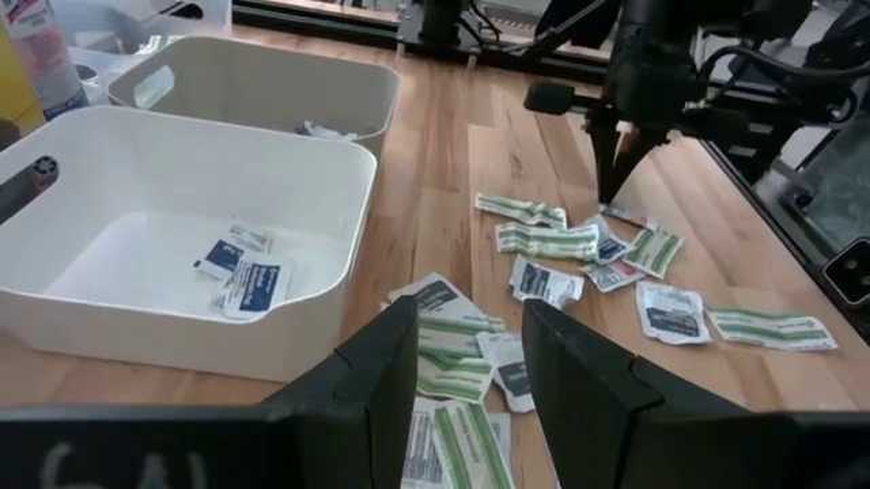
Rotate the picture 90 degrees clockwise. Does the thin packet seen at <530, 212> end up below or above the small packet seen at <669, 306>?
Above.
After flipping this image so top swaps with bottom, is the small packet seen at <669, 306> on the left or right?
Right.
